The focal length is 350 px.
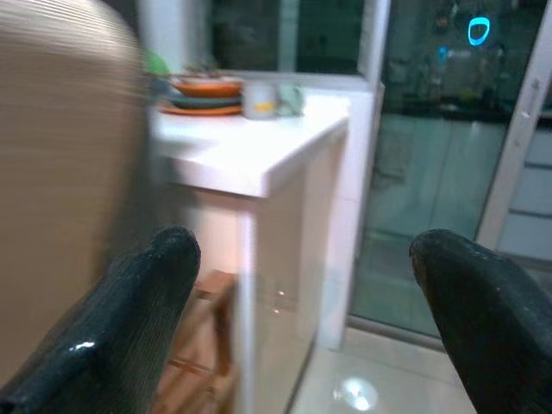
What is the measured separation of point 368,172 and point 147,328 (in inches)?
38.83

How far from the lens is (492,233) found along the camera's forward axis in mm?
1000

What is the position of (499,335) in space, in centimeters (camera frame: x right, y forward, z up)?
(4.1, 6.4, -2.4)

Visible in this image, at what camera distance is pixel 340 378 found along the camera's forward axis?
105.8cm

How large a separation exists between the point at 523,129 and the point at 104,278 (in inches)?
43.95

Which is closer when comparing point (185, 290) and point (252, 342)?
point (185, 290)

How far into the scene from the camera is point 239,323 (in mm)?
572

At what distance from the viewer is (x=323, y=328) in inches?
46.04

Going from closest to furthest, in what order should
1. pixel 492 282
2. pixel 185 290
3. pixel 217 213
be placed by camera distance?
pixel 492 282, pixel 185 290, pixel 217 213

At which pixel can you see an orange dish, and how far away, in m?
[208,85], 0.820 m

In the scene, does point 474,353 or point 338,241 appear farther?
point 338,241

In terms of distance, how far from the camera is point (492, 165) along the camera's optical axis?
981 mm

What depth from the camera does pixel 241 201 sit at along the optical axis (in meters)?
0.487

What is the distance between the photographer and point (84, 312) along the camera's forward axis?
0.061 metres

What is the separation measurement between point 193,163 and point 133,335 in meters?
0.425

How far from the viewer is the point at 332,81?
0.909m

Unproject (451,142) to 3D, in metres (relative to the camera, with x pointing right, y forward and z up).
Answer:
(0.497, 1.008, 0.183)

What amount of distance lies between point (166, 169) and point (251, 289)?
0.224 metres
